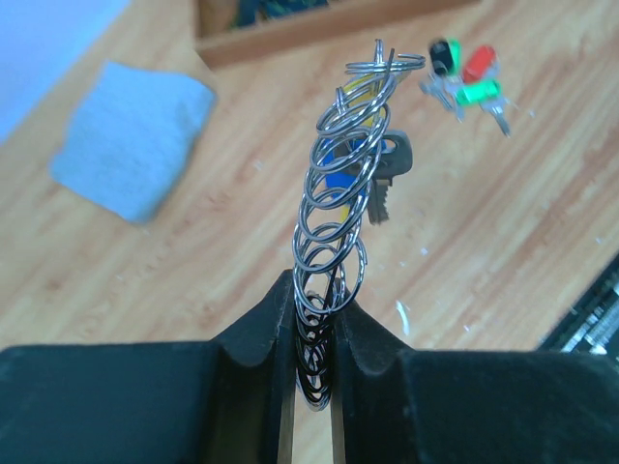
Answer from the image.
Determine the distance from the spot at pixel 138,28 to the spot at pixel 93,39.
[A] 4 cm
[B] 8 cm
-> B
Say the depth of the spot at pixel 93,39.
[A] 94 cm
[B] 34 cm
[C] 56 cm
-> C
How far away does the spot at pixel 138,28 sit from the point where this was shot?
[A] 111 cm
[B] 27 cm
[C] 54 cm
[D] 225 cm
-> C
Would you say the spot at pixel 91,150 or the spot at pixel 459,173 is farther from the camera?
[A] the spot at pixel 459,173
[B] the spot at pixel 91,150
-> B
